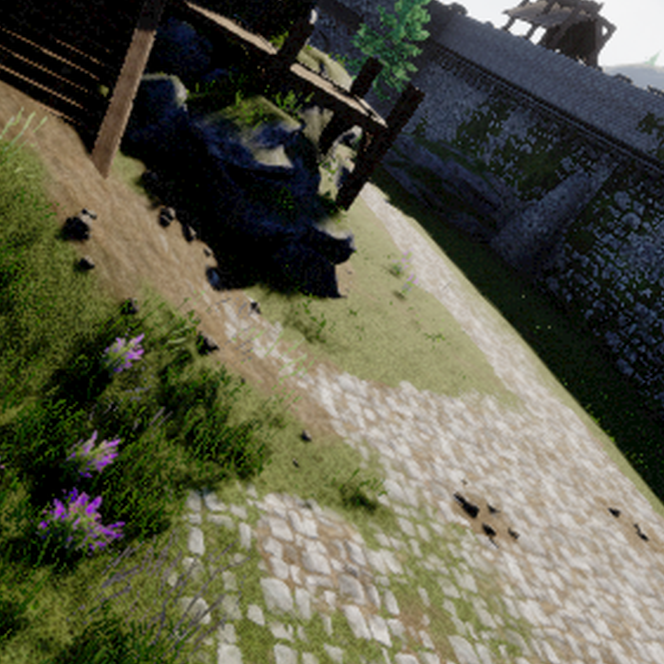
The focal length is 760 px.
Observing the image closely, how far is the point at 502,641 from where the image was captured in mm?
10700

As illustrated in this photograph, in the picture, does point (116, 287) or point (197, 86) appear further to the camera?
point (197, 86)

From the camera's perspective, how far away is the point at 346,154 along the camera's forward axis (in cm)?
3927

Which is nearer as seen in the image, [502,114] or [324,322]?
[324,322]

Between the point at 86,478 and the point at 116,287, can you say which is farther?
the point at 116,287

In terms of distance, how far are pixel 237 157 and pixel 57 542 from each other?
27.5ft

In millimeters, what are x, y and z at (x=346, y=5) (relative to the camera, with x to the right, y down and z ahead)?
(916, -23100, 51624)

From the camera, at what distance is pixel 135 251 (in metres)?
11.0

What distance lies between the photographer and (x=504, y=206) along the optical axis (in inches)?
1706

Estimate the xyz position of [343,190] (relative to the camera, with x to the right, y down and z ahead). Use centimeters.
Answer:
(23, -339, 1759)

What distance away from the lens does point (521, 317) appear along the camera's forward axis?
95.4 feet

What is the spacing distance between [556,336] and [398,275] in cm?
901

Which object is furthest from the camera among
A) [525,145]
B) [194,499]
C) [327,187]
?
[525,145]

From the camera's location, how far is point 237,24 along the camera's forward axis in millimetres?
17107

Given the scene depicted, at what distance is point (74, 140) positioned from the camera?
11.2 m

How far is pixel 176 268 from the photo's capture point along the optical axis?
11937 mm

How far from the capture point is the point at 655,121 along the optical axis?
35658 millimetres

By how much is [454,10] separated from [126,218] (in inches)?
2226

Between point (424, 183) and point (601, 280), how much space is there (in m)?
10.2

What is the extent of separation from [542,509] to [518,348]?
1036cm

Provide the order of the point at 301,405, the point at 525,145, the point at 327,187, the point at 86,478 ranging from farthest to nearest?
the point at 525,145
the point at 327,187
the point at 301,405
the point at 86,478

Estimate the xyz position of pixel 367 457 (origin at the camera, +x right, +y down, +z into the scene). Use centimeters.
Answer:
(51, 195, 1260)

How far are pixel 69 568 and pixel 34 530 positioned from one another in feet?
1.61
